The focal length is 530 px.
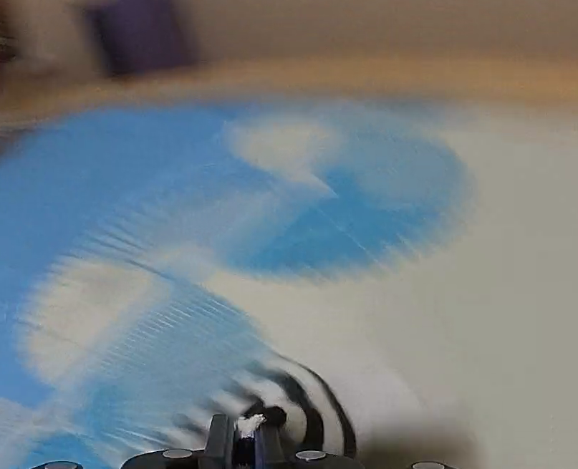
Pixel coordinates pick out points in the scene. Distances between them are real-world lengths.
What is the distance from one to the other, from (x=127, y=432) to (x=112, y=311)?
13.7 centimetres

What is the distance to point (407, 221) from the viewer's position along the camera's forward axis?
1.394 feet

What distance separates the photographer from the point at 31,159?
871mm

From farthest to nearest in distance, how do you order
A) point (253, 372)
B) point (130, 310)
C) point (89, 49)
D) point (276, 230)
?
point (89, 49), point (276, 230), point (130, 310), point (253, 372)

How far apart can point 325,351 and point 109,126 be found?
2.370ft

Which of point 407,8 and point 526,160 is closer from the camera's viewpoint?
point 526,160

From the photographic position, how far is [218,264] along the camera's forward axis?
431 millimetres

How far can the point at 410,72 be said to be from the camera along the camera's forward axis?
673mm

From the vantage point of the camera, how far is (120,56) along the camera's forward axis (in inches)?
44.39

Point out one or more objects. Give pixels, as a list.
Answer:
- striped garment (306, 397)

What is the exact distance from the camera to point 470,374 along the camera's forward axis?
10.74 inches

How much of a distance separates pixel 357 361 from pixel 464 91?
444 mm

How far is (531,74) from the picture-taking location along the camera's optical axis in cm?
59.6

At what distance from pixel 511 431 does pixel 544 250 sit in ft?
0.531

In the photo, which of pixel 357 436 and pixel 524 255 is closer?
pixel 357 436

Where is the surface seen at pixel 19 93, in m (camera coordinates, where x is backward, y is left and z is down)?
(-1.172, 0.648, -0.365)

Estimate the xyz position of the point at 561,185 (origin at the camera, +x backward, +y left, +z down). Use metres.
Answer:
(-0.427, -0.237, -0.049)

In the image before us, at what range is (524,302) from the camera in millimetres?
312
